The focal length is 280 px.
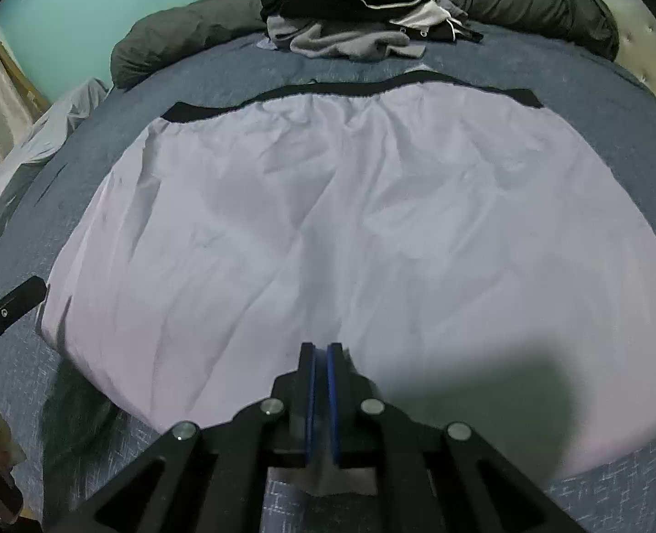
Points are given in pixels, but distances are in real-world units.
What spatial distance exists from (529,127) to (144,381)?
0.329 metres

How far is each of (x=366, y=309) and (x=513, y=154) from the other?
0.492 feet

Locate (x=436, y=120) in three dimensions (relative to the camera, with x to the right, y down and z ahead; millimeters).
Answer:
(83, -112, 182)

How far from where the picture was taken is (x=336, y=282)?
5.72 inches

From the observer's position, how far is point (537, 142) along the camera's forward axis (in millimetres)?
155

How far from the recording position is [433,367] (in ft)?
0.368

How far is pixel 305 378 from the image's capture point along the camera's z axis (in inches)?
3.80

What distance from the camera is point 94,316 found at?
0.153 meters

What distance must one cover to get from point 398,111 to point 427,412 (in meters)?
0.210

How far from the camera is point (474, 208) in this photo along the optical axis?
0.466 ft

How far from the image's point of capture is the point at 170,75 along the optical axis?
23.37 inches

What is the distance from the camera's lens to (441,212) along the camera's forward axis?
0.148 m

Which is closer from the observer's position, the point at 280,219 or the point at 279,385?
the point at 279,385

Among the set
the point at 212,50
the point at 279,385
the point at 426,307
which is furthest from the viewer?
the point at 212,50

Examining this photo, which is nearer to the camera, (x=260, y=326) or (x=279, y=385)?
(x=279, y=385)

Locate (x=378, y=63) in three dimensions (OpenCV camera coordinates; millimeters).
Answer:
(79, -310, 342)

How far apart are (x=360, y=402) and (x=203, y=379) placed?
9.3cm
